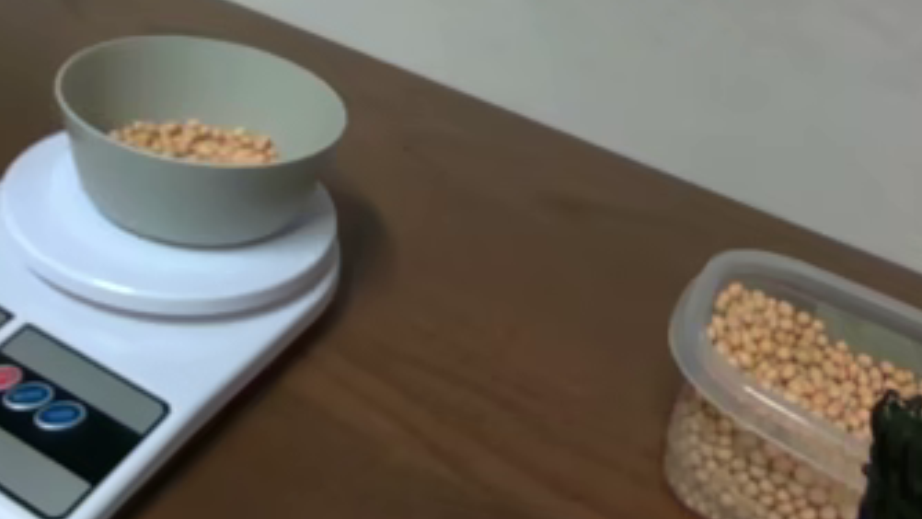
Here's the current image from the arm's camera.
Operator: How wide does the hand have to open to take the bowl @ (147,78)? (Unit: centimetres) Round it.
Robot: Something like 11 cm.
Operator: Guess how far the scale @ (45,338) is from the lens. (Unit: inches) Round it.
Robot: The camera is 13 in from the scale @ (45,338).
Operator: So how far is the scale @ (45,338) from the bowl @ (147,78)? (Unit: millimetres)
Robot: 142 mm
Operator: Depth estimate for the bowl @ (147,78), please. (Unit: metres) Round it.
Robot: Roughly 0.42 m from the viewpoint.
